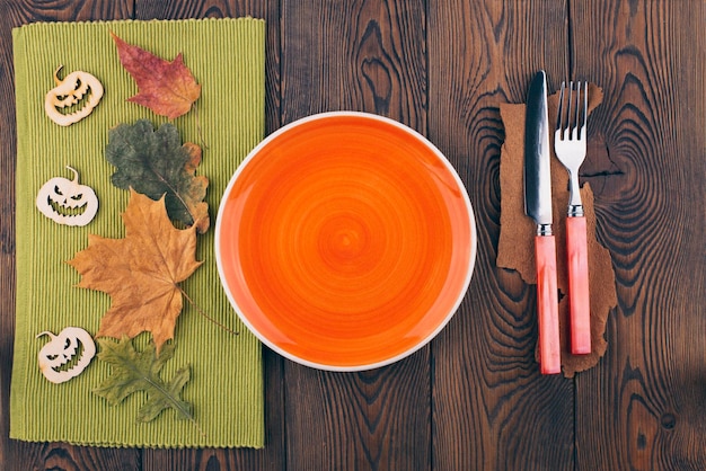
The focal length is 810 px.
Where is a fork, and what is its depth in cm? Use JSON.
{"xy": [576, 219], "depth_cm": 64.2}
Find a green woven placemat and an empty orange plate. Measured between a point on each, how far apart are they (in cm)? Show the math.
Green woven placemat: pixel (58, 245), depth ≈ 66.1 cm
Empty orange plate: pixel (346, 240), depth ≈ 63.6 cm
Offset in the image plane ≈ 23.6 cm
Depth offset = 66.1 − 63.6 = 2.5 cm
Total distance = √(offset in the image plane² + depth offset²) = √(23.6² + 2.5²) = 23.7 cm
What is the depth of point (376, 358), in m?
0.627
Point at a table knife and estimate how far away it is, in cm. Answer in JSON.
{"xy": [543, 221], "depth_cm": 63.8}
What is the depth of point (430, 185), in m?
0.630
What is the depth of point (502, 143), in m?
0.665
